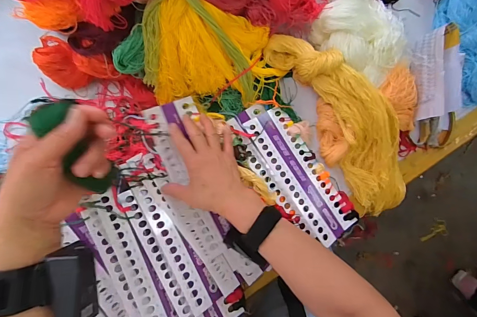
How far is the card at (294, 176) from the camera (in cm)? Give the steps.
Edges: (242, 112), (336, 241)
Actual size ~ 27.2 cm
Apparent size = sqrt((336 - 242)**2 + (241 - 112)**2) = 160 px
Focal length ~ 290 px
Depth = focal length * actual size / apparent size = 290 * 27.2 / 160 = 49.3 cm
